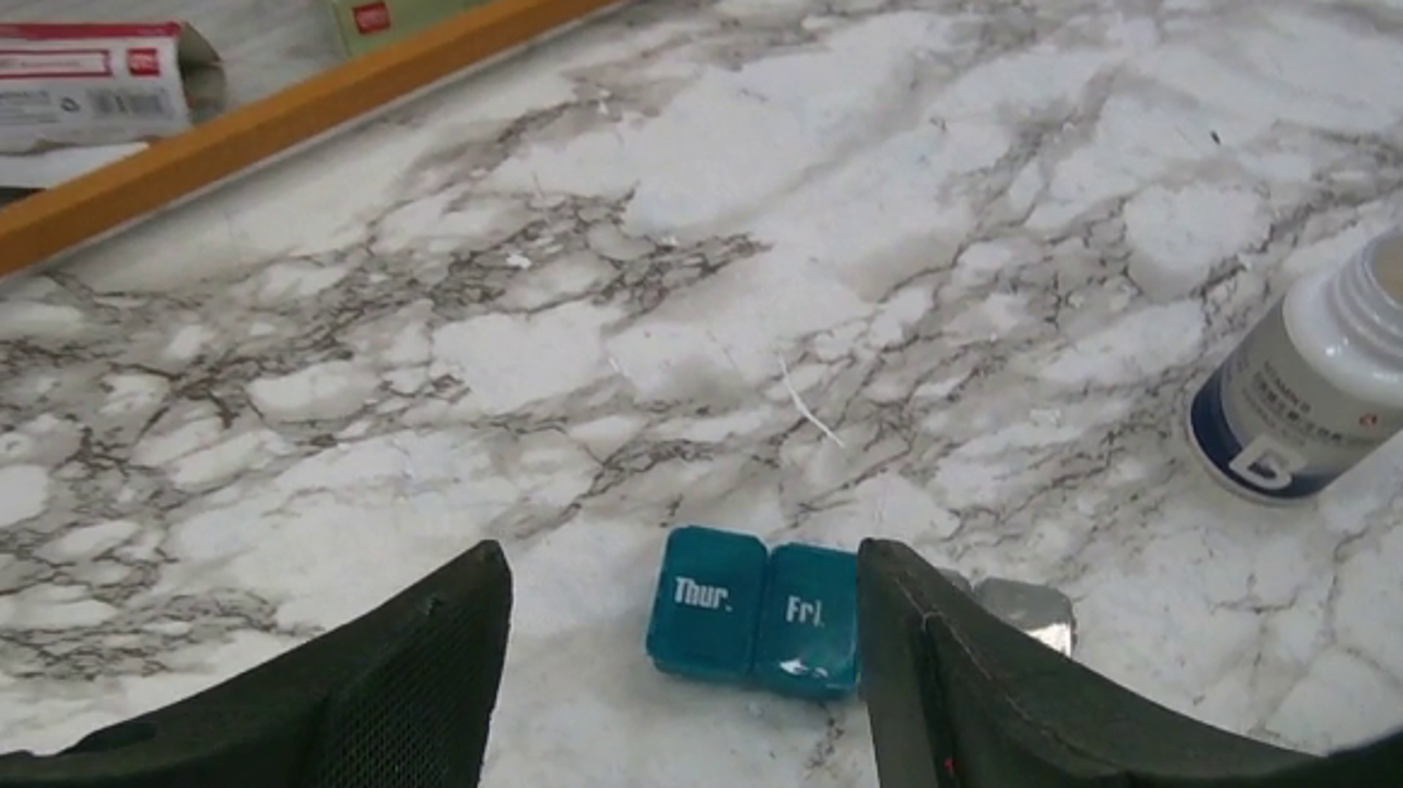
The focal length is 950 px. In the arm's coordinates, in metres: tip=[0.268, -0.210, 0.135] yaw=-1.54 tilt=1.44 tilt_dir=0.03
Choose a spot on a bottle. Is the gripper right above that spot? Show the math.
Bottle: at (1355, 353)
Going straight down, the gripper lands at: (668, 761)
Error right in the picture ~ 0.184 m
Error up in the picture ~ 0.093 m
Picture right, in the arm's axes = (cos(yaw), sin(yaw)) = (cos(-1.54), sin(-1.54)) = (0.031, -1.000)
Picture up, in the arm's axes = (-sin(yaw), cos(yaw)) = (1.000, 0.031)
Move = error right * picture right + error up * picture up = 0.184 * (0.031, -1.000) + 0.093 * (1.000, 0.031) = (0.099, -0.181) m
Target = tip + move = (0.268, -0.210) + (0.099, -0.181) = (0.367, -0.391) m
Distance to move = sqrt(0.099**2 + (-0.181)**2) = 0.206 m
Lined up (within 0.02 m)? 0.206 >= 0.02, so no
